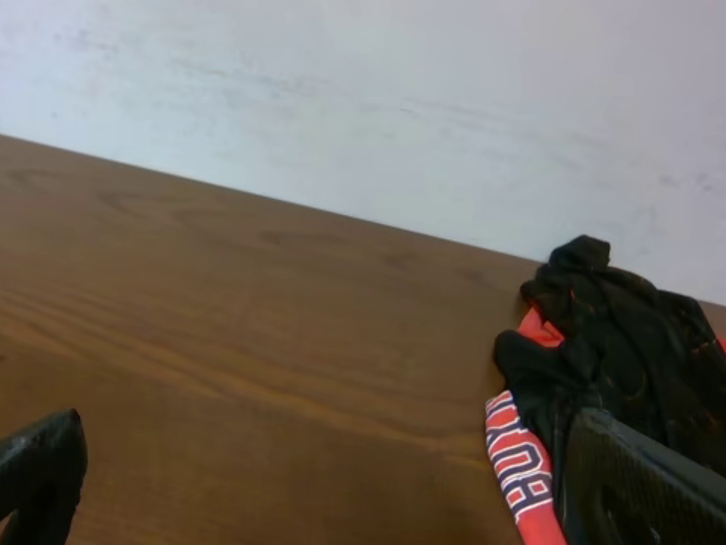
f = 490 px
[request] Left of the end effector or right of it, where's the red garment at 515,447?
Options: left | right
[reply] right
[request] From the tips of the fingers, how far forward along the approach axis is the red garment at 515,447?
Options: 27.7cm | 10.7cm | 6.7cm | 17.3cm
[reply] 17.3cm
